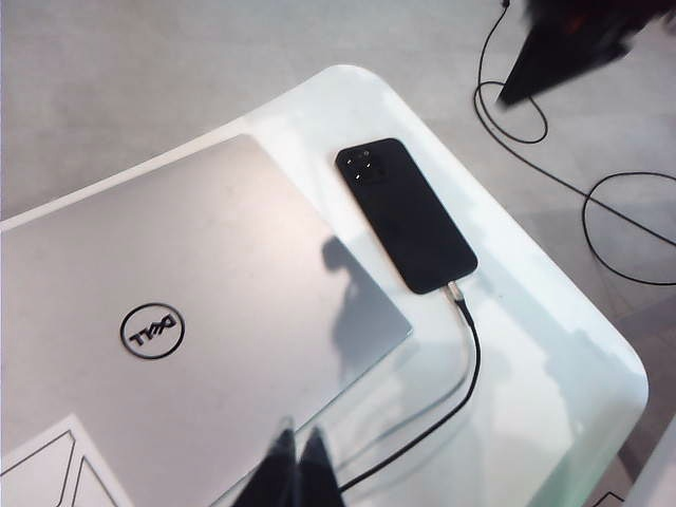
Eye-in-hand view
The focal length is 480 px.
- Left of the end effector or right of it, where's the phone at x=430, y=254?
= right
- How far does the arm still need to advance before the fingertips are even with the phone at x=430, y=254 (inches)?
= 12.6
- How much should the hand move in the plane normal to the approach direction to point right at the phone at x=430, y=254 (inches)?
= 3.3 to the right, 5.2 down
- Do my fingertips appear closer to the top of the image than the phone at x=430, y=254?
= no
